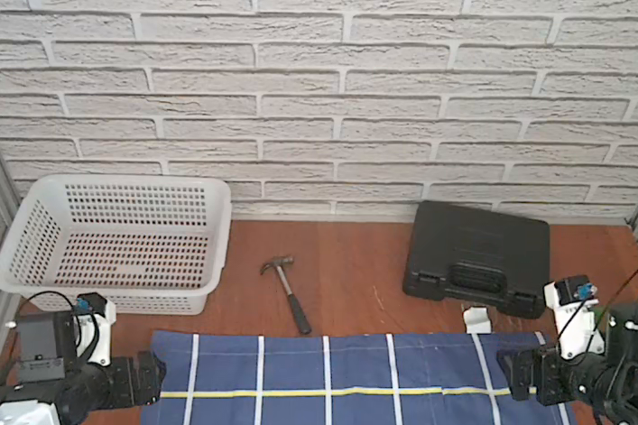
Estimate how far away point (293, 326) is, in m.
1.08
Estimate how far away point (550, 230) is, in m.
1.16
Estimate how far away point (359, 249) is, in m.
1.19
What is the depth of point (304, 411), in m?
0.98
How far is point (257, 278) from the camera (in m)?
1.15
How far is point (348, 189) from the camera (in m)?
1.22
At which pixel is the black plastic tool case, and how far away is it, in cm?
(462, 255), 112.2 cm
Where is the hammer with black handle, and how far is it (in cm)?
(280, 263), 115.0 cm
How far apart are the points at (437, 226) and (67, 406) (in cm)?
75.6
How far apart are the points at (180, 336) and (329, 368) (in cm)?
24.4
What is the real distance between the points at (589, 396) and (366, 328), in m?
0.43
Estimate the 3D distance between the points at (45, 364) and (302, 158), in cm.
62.9
